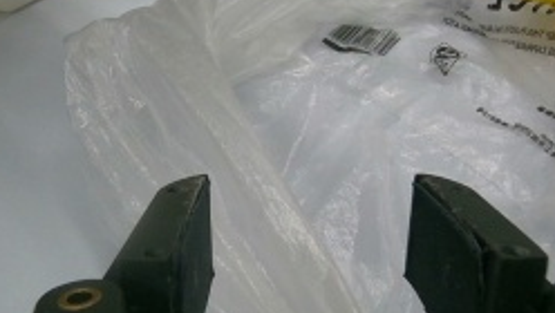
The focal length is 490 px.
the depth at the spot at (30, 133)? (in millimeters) 254
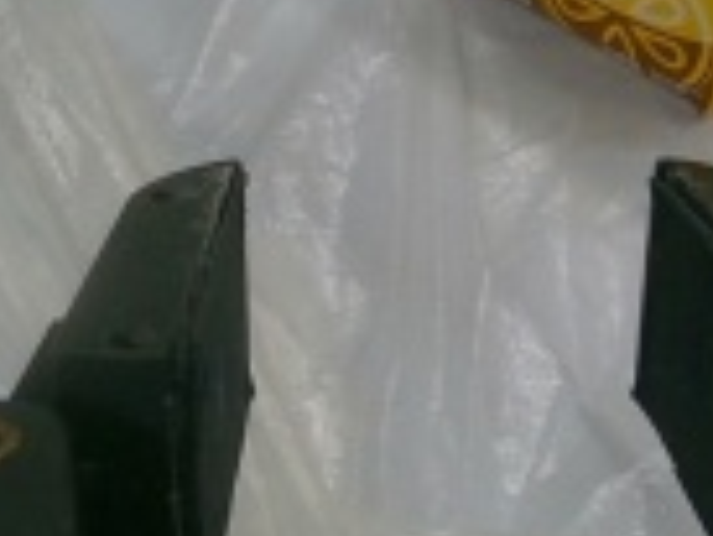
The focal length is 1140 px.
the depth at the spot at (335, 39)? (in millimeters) 212
